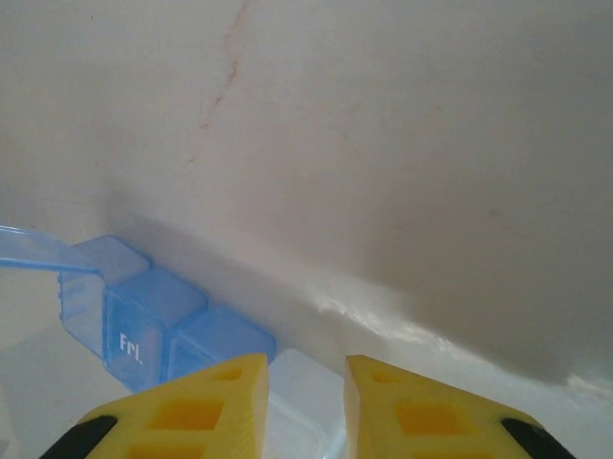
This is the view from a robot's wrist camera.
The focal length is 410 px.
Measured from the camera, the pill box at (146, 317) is 12.7 centimetres away.
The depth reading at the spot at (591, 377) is 8.7 centimetres.
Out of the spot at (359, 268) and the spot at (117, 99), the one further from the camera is the spot at (117, 99).
